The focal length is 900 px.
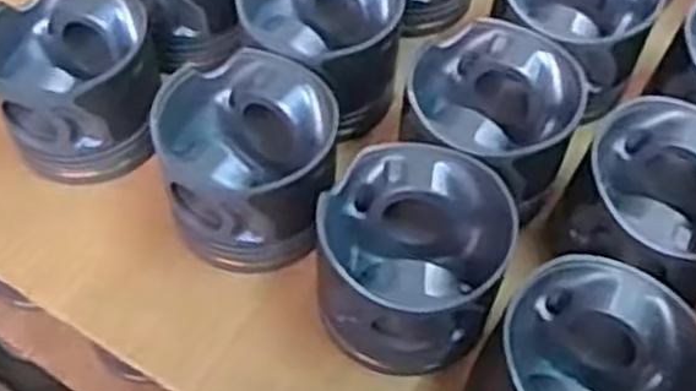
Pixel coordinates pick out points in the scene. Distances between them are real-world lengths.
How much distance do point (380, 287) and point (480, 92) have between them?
14.3 centimetres

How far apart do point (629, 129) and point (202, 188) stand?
0.22m

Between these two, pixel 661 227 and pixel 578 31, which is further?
pixel 578 31

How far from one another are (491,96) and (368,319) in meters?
0.16

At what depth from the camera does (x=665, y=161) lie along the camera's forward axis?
0.47 meters

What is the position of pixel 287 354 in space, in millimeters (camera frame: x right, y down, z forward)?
(-30, 79, 450)

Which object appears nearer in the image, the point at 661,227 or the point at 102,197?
the point at 661,227

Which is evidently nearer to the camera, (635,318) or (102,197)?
(635,318)

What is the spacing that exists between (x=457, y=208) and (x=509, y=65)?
86 millimetres

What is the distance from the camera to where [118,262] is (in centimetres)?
48.5

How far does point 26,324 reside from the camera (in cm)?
63.9

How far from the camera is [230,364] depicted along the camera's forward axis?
0.45 metres

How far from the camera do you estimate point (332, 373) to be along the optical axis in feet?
1.47

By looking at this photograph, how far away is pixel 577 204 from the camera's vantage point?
17.78 inches

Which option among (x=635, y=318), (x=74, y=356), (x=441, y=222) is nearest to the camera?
(x=635, y=318)

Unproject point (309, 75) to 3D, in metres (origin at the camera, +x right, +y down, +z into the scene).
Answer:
(-0.019, -0.060, 0.454)

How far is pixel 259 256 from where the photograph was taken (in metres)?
0.46

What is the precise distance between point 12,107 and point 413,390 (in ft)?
0.82

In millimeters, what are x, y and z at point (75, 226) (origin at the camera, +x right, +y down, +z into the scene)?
(-151, 17, 499)

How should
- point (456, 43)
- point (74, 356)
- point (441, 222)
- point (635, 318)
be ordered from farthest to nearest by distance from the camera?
point (74, 356) → point (456, 43) → point (441, 222) → point (635, 318)

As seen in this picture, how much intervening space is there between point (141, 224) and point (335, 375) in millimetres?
139

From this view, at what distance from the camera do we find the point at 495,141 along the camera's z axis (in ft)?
1.44

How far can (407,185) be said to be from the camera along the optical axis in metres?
0.42
